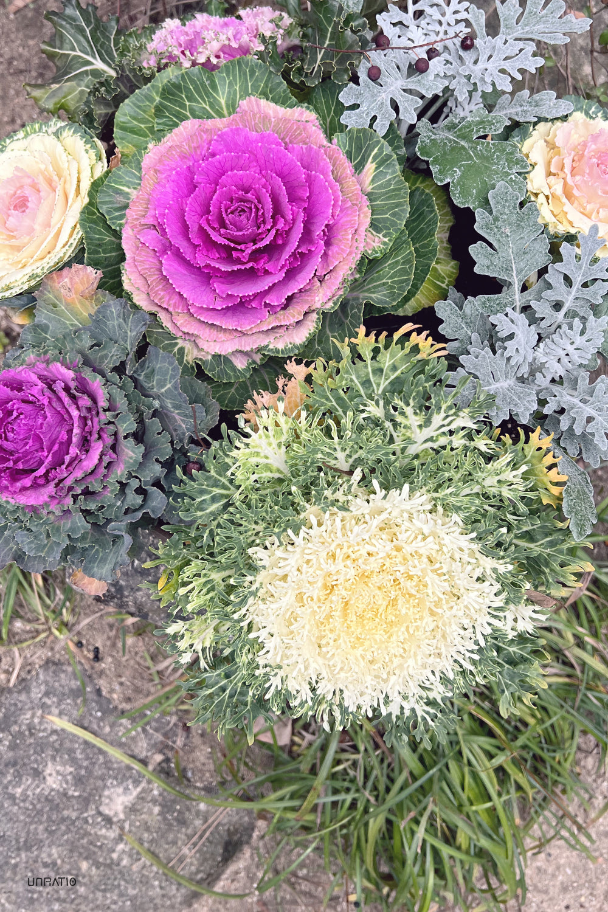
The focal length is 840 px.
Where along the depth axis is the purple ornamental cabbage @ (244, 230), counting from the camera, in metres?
approx. 0.452m

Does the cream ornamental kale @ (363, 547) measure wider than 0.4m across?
no

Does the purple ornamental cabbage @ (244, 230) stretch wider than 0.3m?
no

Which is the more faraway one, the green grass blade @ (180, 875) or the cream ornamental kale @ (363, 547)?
the green grass blade

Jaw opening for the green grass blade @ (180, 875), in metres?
approx. 0.006m

